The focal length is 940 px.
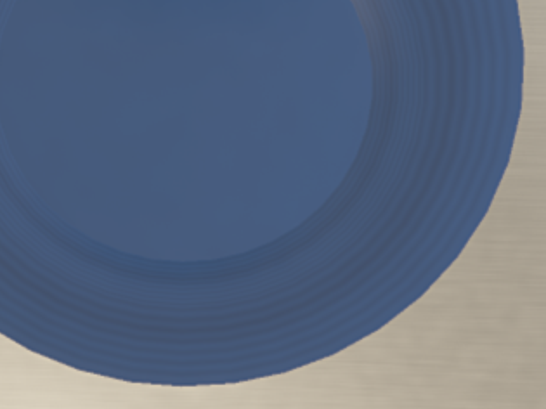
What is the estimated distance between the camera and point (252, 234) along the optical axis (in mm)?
349

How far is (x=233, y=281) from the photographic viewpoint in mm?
354

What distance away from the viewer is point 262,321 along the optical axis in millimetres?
357

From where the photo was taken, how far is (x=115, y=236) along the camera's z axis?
0.346 m

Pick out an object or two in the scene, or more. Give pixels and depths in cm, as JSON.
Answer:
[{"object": "plate", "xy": [184, 63], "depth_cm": 31.9}]

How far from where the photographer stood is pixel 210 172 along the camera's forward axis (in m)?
0.337

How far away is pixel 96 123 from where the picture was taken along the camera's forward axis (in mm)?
326

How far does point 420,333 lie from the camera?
1.239 ft

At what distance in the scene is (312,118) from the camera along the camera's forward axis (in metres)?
0.331
